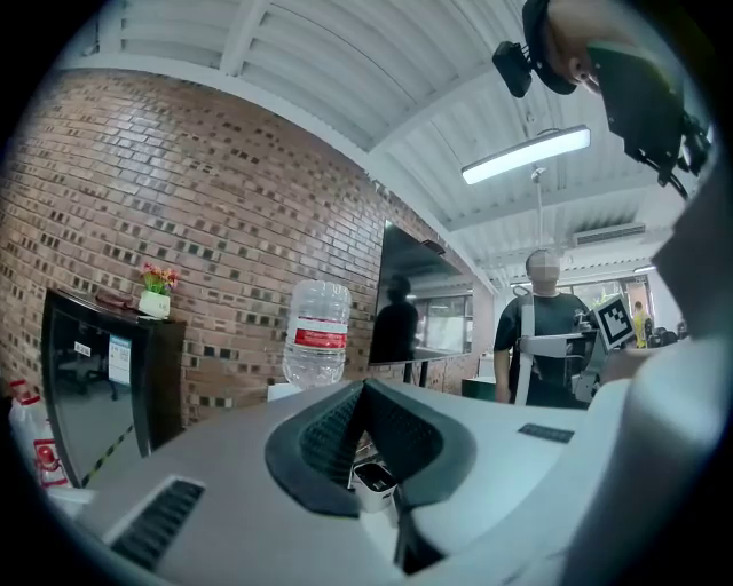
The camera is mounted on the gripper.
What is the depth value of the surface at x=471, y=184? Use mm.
1879 mm

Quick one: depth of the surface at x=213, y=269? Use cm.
65.3 cm

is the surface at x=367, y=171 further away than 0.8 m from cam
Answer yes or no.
yes

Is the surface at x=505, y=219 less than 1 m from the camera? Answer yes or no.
no

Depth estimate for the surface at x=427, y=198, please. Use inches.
89.3 in

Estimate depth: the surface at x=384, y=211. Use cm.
153.1 cm

